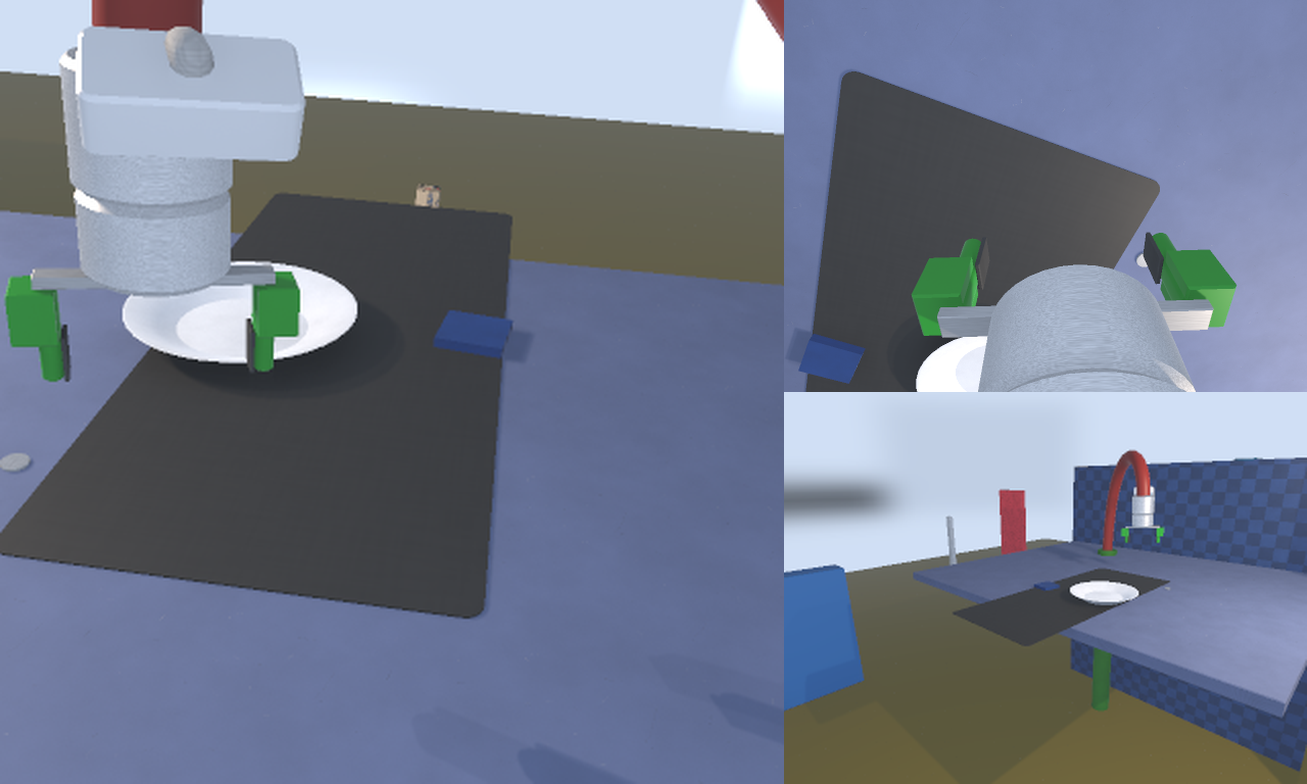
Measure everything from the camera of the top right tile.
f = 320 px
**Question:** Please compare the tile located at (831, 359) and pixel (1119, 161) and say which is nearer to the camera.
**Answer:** Pixel (1119, 161)

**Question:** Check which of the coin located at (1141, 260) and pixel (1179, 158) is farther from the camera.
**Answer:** The coin located at (1141, 260)

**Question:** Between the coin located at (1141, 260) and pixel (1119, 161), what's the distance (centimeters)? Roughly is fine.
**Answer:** 12cm

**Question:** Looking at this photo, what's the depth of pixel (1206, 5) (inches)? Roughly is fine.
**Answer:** 10in

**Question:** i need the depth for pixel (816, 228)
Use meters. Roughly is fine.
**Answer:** 0.31m

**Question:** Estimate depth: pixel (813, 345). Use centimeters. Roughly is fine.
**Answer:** 36cm

